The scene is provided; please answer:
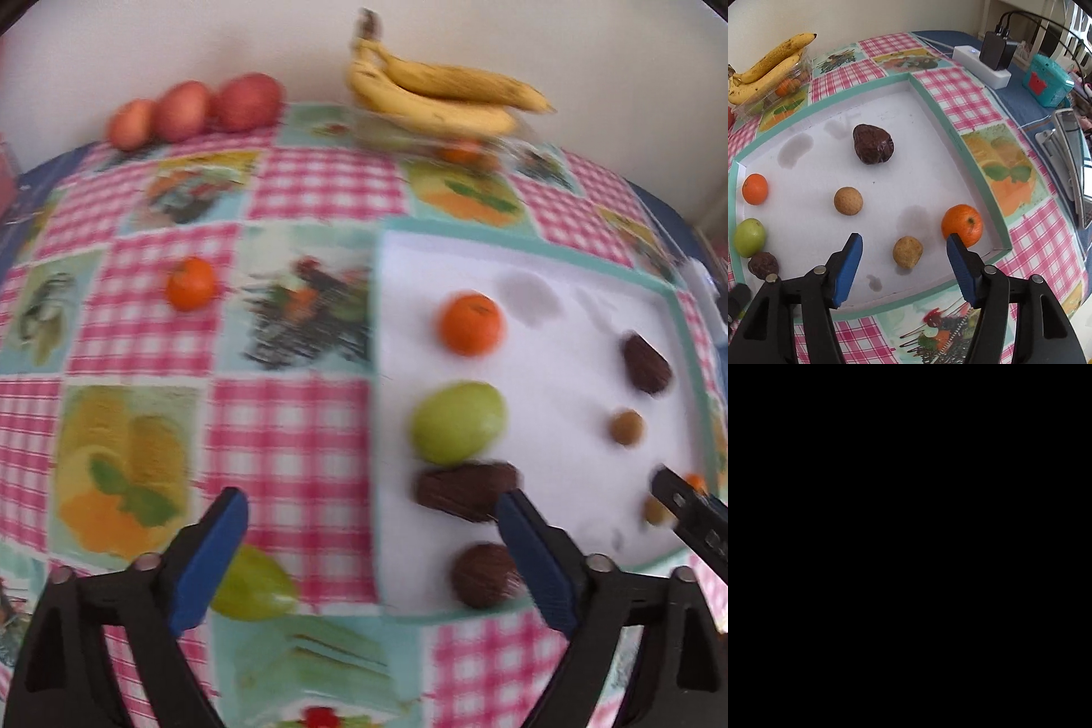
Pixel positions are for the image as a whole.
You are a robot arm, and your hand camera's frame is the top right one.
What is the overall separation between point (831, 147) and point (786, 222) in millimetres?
101

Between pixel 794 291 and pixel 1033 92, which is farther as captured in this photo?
pixel 1033 92

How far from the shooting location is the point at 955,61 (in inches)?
10.05

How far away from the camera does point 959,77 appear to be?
22.8 cm

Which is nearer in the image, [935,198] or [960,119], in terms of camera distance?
[935,198]

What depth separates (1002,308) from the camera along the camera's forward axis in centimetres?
4.6

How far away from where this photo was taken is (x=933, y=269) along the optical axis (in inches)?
5.39

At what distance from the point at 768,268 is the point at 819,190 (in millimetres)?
102

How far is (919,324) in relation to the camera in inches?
4.56

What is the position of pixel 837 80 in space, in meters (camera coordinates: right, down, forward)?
(-0.119, -0.174, 0.235)

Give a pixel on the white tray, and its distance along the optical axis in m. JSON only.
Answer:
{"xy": [932, 157], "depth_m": 0.176}

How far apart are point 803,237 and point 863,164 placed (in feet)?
0.325

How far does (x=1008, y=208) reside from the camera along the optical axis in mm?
159

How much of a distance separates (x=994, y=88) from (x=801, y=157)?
308mm

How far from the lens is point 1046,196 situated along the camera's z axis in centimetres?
16.3

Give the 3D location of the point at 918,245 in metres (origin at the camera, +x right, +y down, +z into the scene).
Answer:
(0.007, 0.050, 0.128)

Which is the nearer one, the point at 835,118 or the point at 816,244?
the point at 816,244

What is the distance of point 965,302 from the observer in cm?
12.5
